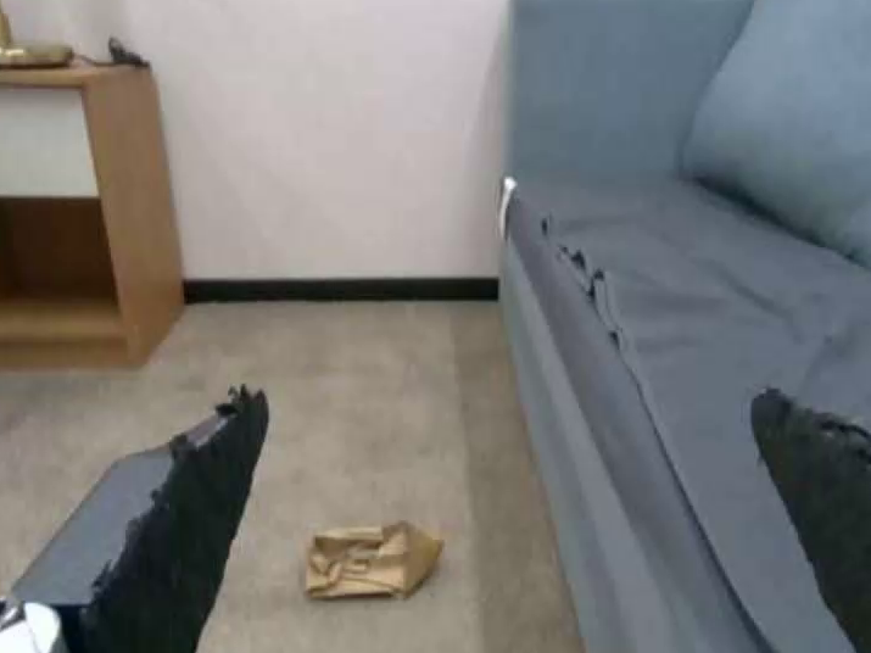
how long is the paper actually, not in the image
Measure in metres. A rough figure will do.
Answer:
It's 0.18 m long.
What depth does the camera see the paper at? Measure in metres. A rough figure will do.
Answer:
It's about 0.79 m away.
